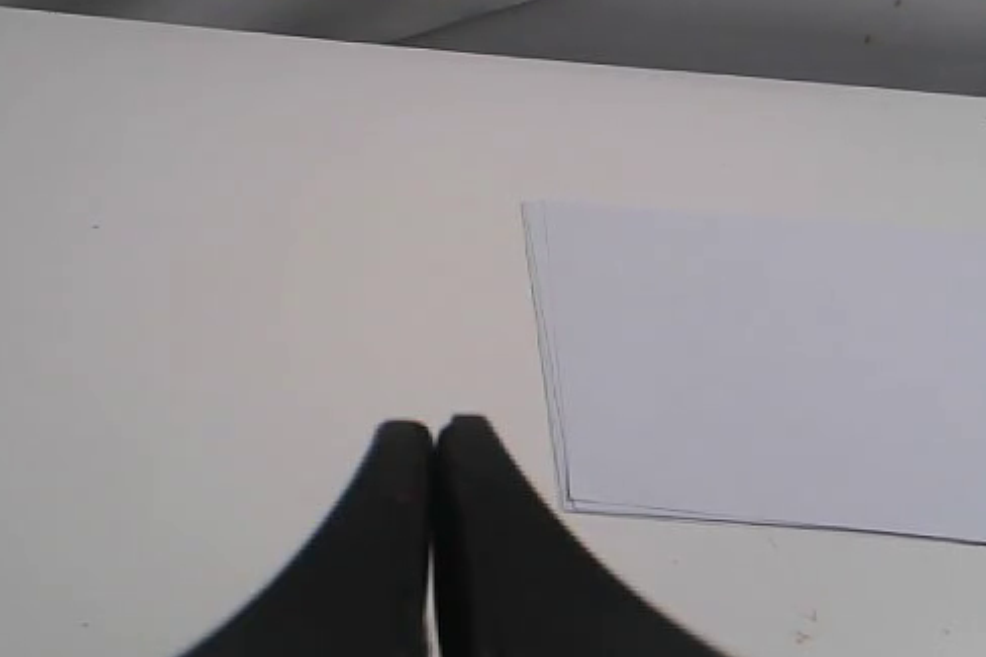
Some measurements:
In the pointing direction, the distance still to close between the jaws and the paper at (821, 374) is 0.28 meters.
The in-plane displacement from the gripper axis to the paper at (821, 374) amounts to 0.16 meters right and 0.12 meters down.
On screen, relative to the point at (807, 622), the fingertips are higher.
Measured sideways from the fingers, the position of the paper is 0.16 meters right.
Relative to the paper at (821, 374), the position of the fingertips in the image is lower.
